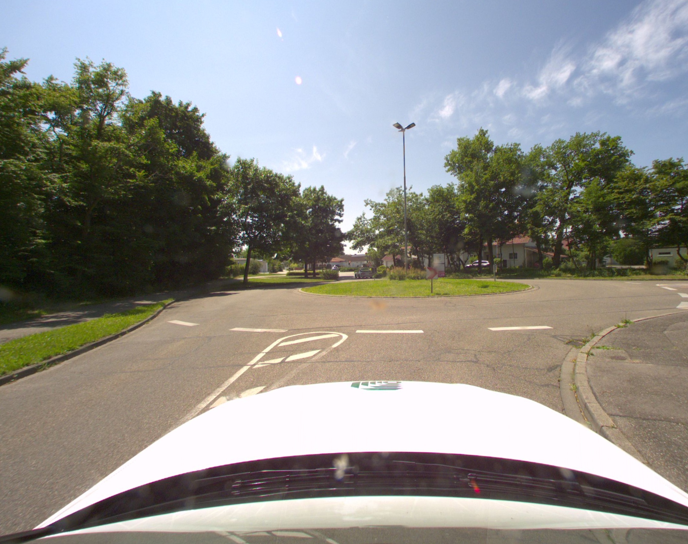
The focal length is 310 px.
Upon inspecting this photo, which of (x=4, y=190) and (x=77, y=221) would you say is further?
(x=77, y=221)

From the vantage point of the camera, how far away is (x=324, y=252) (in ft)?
145

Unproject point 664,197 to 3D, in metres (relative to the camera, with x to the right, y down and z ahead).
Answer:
(24.19, -5.51, 21.07)

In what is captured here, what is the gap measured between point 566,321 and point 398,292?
23.7 ft

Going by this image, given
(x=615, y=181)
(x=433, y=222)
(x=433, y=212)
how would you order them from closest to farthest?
(x=615, y=181)
(x=433, y=212)
(x=433, y=222)

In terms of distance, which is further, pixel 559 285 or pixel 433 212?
pixel 433 212

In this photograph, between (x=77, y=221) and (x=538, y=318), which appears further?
(x=77, y=221)

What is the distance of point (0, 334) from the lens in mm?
8378

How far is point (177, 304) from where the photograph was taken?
15.0 metres

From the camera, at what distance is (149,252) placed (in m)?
18.9

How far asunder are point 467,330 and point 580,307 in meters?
5.07

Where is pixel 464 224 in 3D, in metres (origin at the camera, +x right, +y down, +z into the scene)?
(14.37, -5.62, 35.34)

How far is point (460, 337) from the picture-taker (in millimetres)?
6067

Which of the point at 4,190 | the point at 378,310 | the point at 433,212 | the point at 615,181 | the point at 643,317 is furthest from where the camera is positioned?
the point at 433,212

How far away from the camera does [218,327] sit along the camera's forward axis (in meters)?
8.26

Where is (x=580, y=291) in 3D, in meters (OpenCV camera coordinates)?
(10.42, 0.86, 12.70)

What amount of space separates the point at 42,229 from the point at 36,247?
15.3ft

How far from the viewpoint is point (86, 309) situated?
12808mm

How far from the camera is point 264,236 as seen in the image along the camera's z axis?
24.6 meters

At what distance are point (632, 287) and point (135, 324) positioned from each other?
20.1m

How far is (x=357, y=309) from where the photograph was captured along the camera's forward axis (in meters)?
10.1

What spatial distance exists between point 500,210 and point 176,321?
3335cm

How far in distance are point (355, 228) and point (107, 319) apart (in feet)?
107
